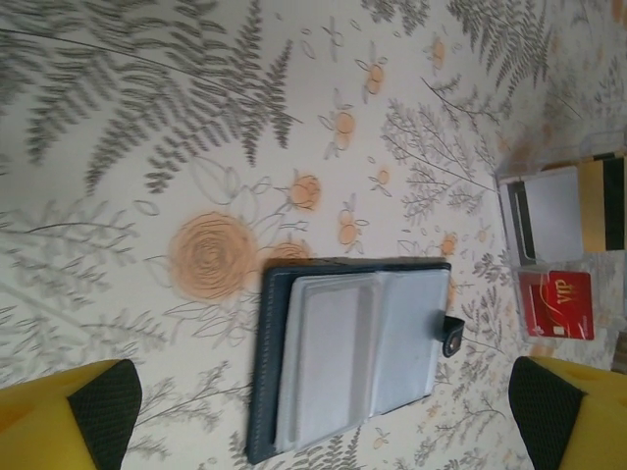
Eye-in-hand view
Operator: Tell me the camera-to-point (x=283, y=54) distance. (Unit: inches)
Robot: Roughly 7.0 in.
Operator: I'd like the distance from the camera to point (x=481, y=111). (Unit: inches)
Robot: 11.2 in, roughly.
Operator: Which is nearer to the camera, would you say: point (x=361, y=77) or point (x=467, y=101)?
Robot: The closer one is point (x=361, y=77).
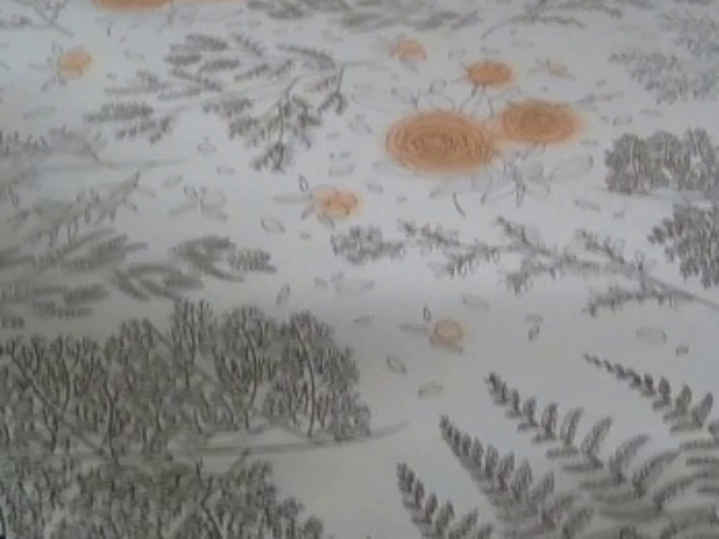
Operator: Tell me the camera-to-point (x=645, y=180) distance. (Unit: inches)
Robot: Roughly 11.0 in.
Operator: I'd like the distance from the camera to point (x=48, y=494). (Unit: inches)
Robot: 7.5 in, roughly.
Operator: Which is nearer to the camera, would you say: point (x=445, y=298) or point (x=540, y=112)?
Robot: The closer one is point (x=445, y=298).
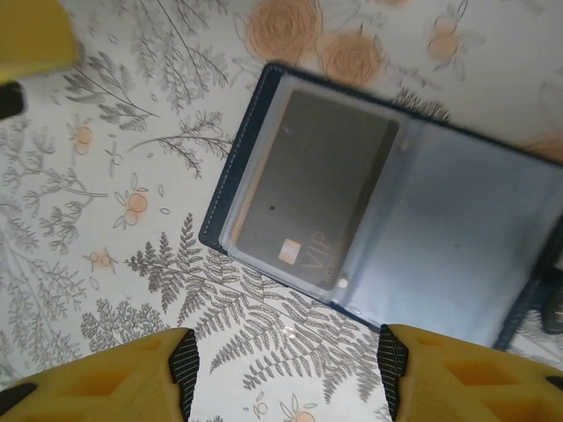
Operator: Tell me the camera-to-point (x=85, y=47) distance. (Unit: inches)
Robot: Roughly 8.4 in.
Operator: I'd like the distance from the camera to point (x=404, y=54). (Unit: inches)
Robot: 6.4 in, roughly.
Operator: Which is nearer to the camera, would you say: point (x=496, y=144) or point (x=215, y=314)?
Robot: The closer one is point (x=496, y=144).
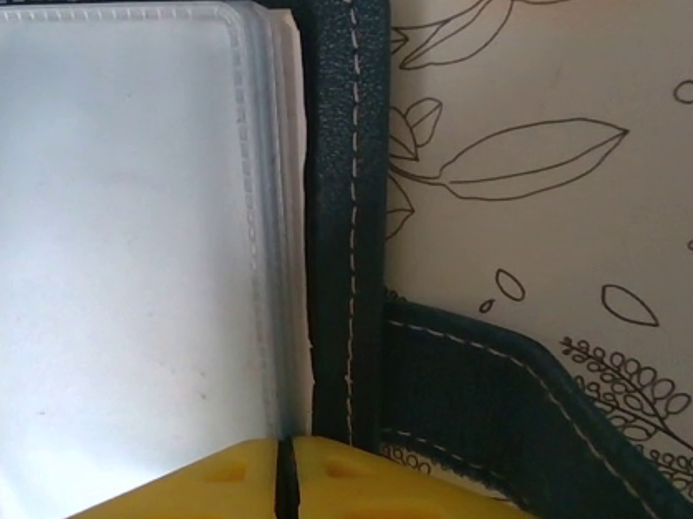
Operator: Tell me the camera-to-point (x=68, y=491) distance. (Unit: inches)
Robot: Roughly 4.2 in.
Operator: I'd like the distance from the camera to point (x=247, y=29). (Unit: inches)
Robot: 2.8 in, roughly.
